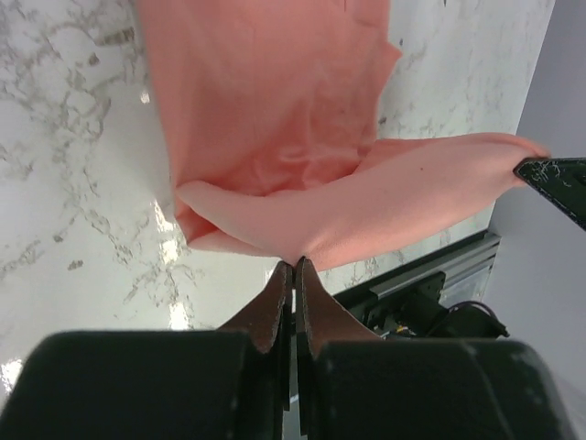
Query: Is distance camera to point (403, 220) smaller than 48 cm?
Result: yes
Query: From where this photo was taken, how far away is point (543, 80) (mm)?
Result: Somewhere near 621 mm.
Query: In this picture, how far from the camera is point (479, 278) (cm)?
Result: Estimated at 76.9 cm.
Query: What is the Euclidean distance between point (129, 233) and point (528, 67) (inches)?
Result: Straight line: 24.8 in.
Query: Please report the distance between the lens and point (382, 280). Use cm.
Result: Looks like 54.7 cm.
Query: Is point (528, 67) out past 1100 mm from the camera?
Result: no
